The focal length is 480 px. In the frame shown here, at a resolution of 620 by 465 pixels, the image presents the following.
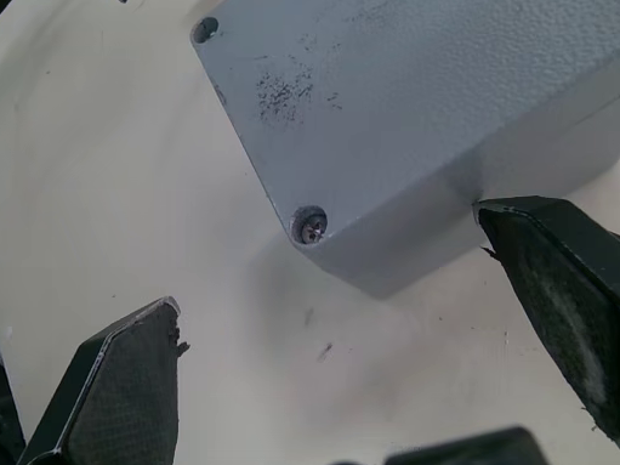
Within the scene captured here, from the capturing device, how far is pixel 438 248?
11.7 cm

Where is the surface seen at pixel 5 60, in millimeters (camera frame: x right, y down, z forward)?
(-151, -85, 227)

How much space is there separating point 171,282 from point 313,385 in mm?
59

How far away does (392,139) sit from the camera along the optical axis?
90 mm

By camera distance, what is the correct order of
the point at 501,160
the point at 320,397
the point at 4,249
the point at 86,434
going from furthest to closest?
the point at 4,249, the point at 320,397, the point at 501,160, the point at 86,434

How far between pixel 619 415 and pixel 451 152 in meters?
0.05

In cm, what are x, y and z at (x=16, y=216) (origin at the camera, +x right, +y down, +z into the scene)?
(-12.4, -0.7, 19.3)

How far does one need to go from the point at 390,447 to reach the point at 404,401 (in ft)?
0.04

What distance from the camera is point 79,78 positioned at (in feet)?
0.69

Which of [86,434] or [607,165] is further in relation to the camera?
[607,165]

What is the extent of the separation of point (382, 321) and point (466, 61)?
7.3 cm

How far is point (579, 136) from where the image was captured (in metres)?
0.10

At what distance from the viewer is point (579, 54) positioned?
0.08 m

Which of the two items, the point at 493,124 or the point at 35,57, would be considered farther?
the point at 35,57

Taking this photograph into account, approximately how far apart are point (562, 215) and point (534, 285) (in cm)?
1.3

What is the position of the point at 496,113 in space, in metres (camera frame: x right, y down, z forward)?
(0.032, -0.020, 0.082)

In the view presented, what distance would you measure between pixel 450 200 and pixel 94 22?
202 mm

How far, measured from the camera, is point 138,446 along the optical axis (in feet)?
0.25

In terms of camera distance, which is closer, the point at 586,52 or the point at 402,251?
the point at 586,52

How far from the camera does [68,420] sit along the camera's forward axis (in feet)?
0.21

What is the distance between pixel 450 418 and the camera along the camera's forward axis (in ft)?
0.40

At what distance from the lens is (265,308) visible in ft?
0.47

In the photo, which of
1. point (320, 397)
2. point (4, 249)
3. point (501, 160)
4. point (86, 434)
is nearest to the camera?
point (86, 434)
